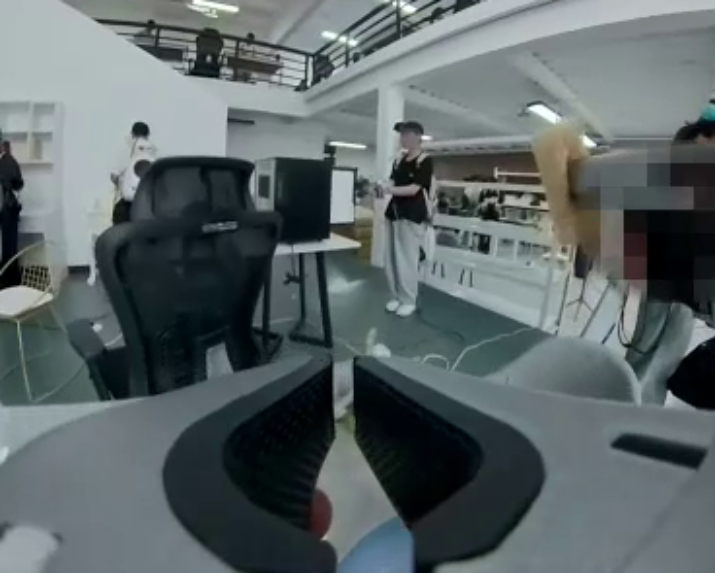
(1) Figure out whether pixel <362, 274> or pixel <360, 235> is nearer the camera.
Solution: Pretty sure it's pixel <362, 274>.
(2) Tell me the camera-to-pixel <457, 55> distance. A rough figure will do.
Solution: About 2.1 metres from the camera.
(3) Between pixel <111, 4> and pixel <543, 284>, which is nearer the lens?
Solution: Pixel <543, 284>, by the look of it.
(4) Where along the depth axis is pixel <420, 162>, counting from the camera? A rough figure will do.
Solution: Roughly 2.1 metres from the viewpoint.
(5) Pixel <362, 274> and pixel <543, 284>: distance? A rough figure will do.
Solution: Straight line: 2.0 metres.
